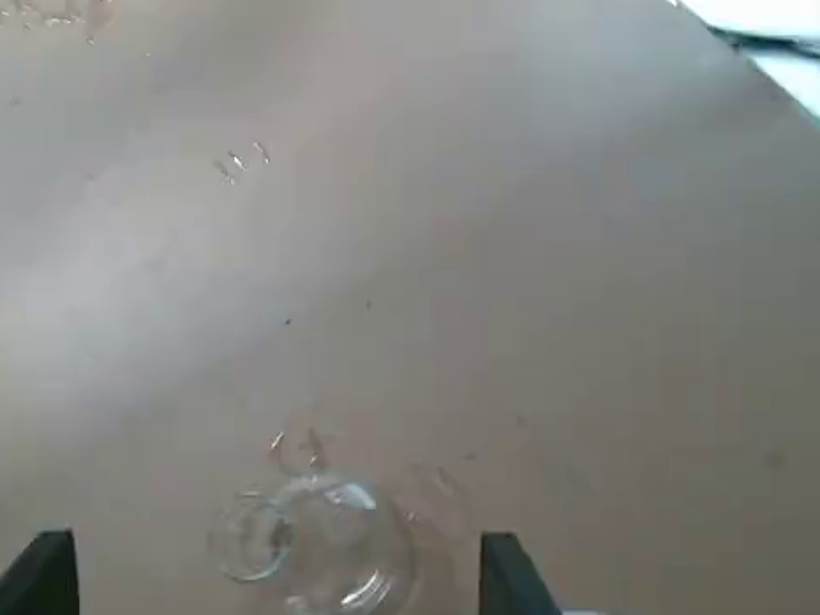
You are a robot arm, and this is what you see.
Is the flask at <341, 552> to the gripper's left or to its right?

Right

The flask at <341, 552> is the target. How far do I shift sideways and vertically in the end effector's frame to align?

Right: 0.8 in, then down: 4.9 in

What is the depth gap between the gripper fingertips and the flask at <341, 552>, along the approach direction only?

9.3 in

